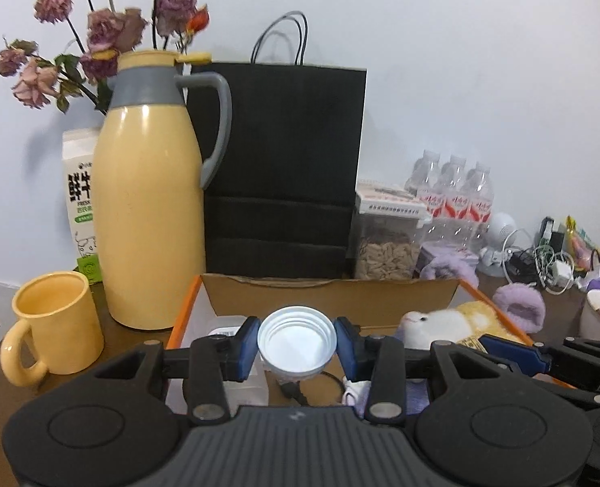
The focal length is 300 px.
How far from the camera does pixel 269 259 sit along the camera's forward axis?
1.508 ft

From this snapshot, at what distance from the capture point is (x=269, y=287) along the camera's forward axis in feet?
1.076

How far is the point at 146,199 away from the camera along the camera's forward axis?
0.273 meters

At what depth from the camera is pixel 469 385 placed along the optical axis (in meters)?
0.062

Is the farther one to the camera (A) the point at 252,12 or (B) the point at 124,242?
(A) the point at 252,12

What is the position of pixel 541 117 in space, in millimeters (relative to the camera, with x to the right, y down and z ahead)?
(581, -306, 502)

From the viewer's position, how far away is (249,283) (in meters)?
0.323

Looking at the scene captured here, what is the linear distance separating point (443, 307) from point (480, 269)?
11.52 inches

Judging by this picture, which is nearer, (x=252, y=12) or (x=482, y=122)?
(x=252, y=12)

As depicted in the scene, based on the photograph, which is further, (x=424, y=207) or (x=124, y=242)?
(x=424, y=207)

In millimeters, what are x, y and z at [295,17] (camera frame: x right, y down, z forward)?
(-7, -403, 427)

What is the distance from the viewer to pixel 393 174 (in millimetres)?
545

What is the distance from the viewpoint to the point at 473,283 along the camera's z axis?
0.385 meters

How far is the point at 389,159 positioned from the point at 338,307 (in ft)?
1.057

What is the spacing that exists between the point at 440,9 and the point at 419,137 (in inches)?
11.55

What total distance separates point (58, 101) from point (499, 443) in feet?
1.686

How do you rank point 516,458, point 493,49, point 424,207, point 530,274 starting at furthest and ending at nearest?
1. point 530,274
2. point 493,49
3. point 424,207
4. point 516,458

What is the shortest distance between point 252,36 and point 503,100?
529 millimetres

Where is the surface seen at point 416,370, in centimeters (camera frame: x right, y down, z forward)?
(4.2, 4.5, 9.5)

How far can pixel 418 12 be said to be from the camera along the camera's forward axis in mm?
423

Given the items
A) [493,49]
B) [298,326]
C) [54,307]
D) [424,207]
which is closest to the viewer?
[298,326]

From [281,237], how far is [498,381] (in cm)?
40.2

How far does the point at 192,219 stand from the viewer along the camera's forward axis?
32.0 cm
